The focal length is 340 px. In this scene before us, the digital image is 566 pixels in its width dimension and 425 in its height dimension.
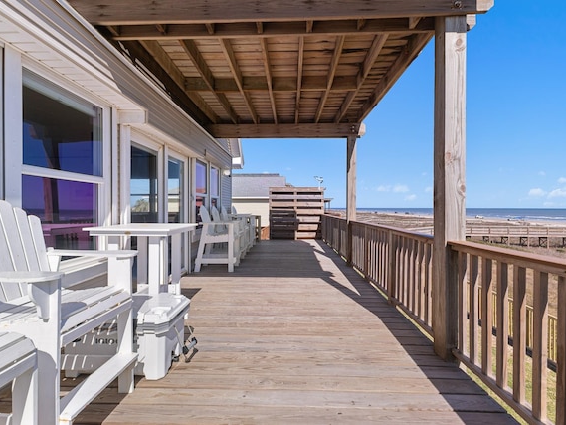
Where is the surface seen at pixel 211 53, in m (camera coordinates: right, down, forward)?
(-0.81, -1.80, 3.83)

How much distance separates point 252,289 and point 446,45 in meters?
3.18

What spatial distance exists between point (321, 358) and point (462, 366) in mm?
912

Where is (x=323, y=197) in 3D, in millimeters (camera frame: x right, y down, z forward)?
(1308, -481, 11009)

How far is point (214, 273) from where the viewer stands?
5.23m

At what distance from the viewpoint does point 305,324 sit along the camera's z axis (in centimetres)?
296

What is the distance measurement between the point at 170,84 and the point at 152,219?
188cm

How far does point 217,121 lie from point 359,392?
232 inches

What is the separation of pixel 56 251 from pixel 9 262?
31 centimetres

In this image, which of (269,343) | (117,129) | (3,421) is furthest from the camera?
(117,129)

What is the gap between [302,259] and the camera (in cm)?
667

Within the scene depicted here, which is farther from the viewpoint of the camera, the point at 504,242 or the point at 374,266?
the point at 504,242

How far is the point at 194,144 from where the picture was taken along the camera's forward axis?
5205 millimetres

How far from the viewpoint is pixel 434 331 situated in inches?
97.6

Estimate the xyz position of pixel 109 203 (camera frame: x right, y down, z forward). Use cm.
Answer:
(-155, -8, 300)

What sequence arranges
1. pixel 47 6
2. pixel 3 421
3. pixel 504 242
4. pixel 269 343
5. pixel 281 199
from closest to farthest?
pixel 3 421 < pixel 47 6 < pixel 269 343 < pixel 281 199 < pixel 504 242

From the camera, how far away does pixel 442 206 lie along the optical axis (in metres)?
2.44

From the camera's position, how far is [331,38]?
3.41m

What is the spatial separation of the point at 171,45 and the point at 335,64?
179 cm

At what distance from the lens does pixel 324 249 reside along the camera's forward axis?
328 inches

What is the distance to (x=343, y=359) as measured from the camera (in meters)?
2.31

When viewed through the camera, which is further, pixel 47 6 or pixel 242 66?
pixel 242 66

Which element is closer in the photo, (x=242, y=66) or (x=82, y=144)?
(x=82, y=144)
